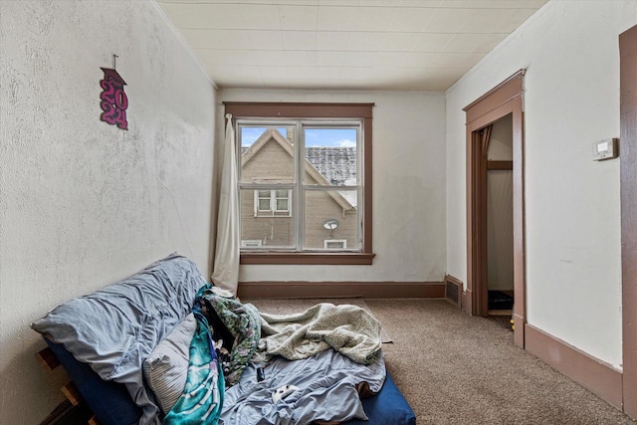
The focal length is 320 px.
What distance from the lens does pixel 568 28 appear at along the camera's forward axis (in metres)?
2.06

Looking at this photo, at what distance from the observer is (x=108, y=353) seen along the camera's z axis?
3.64ft

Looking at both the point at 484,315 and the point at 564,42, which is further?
the point at 484,315

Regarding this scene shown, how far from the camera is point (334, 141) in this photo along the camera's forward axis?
3922 millimetres

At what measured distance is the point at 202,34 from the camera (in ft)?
8.43

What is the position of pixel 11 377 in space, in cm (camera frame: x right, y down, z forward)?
(-110, 59, 113)

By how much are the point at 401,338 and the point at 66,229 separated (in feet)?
7.85

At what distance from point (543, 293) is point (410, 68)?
2.35 meters

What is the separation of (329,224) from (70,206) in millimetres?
2818

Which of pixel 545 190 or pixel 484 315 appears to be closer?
pixel 545 190

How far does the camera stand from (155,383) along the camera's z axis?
118cm

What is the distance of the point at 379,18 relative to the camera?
7.73ft

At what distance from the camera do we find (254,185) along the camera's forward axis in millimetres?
3846

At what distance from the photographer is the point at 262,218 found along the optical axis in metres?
3.89

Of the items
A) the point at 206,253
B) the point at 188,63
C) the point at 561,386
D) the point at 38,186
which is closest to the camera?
the point at 38,186

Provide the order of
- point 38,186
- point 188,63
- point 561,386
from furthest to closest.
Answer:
point 188,63, point 561,386, point 38,186

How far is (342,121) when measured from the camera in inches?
152

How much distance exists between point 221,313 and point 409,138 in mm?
2989

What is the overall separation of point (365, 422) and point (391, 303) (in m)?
2.38

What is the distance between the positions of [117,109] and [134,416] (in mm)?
1489

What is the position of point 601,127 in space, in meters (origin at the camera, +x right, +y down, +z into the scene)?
(1.63, -0.49, 1.82)

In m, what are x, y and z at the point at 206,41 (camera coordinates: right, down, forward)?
(-0.95, -1.45, 2.68)
